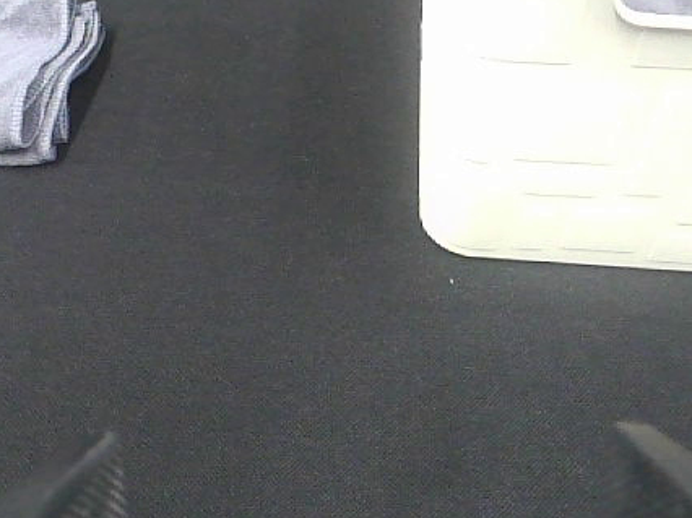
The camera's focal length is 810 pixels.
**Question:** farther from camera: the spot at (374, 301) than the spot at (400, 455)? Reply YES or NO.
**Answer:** YES

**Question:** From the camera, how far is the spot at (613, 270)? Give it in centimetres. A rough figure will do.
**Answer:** 45 cm

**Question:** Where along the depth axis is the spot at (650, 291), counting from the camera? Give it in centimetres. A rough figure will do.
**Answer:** 44 cm

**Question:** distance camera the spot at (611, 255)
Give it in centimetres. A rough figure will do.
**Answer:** 44 cm

